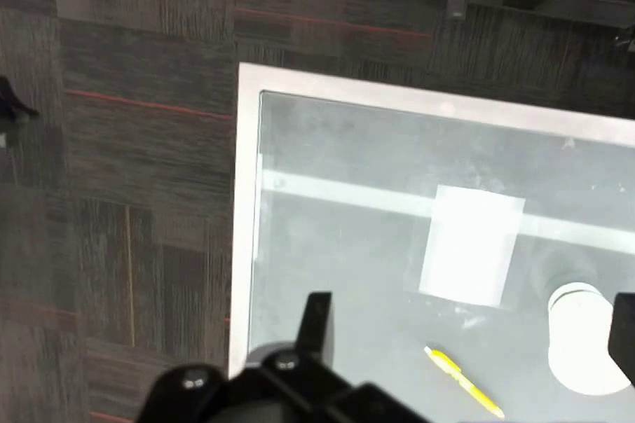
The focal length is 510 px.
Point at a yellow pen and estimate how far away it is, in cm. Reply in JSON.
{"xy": [439, 358], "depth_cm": 65.8}
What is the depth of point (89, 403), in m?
2.07
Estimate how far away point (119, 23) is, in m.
1.53
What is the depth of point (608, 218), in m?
0.57
